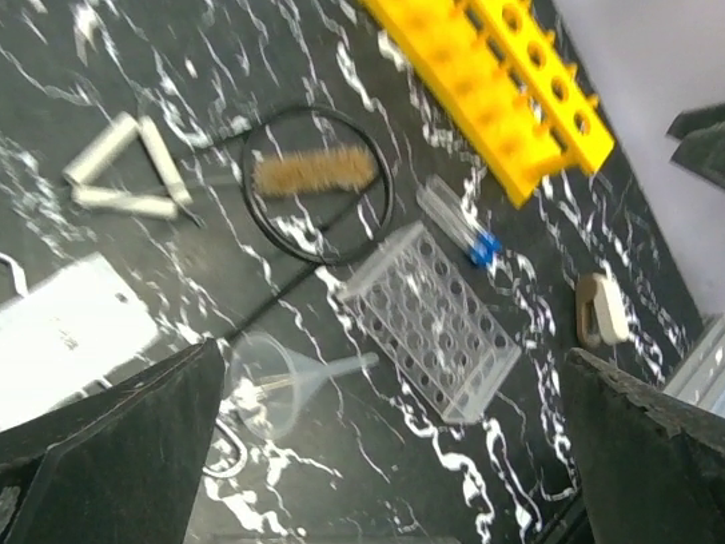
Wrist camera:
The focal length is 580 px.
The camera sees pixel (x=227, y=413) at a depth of 36.2 cm.
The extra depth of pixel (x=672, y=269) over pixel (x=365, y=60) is 16.3 cm.
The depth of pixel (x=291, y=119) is 42.3 cm.
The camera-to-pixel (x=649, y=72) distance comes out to 59.6 cm.
